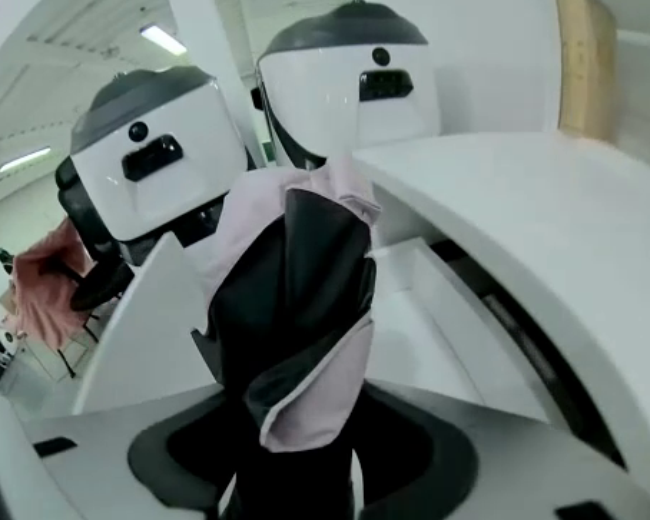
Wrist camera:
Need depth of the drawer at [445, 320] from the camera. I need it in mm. About 265 millimetres.
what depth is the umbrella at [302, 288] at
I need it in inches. About 3.3 inches.
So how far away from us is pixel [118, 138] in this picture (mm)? About 386 millimetres.
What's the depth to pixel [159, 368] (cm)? About 15.2 centimetres.
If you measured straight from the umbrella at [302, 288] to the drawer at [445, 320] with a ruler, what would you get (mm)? About 258 millimetres.
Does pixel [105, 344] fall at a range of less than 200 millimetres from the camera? Yes.
